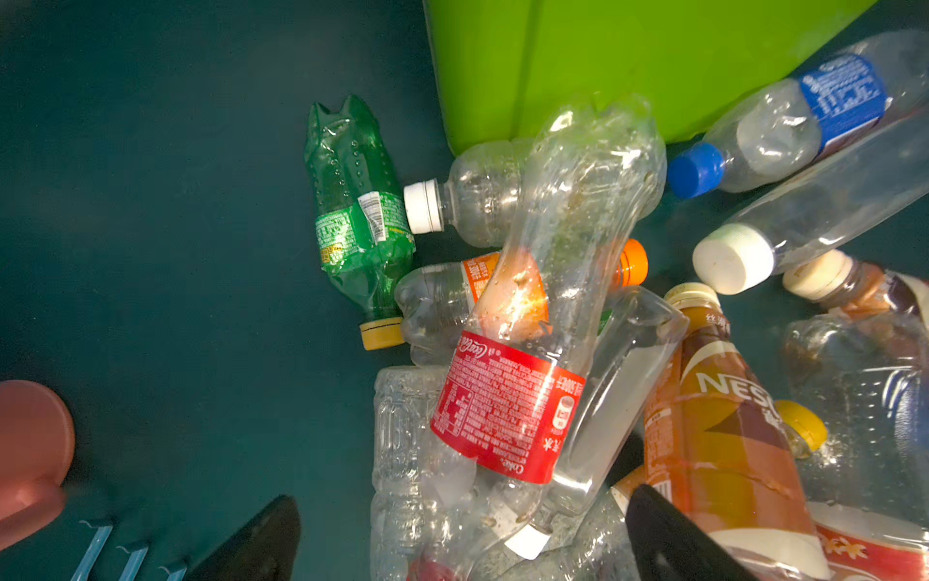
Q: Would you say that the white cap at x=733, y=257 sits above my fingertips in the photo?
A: Yes.
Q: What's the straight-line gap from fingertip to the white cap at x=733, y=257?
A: The fingertips are 21.6 cm from the white cap at x=733, y=257.
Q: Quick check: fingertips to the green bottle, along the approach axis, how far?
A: Approx. 16.1 cm.
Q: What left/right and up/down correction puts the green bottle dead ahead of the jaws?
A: Just 6.1 cm left and 4.1 cm up.
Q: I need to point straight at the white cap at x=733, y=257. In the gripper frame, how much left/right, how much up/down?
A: The alignment correction needed for the white cap at x=733, y=257 in the end effector's frame is 17.1 cm right and 3.1 cm up.
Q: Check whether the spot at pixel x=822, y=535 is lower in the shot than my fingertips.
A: Yes.
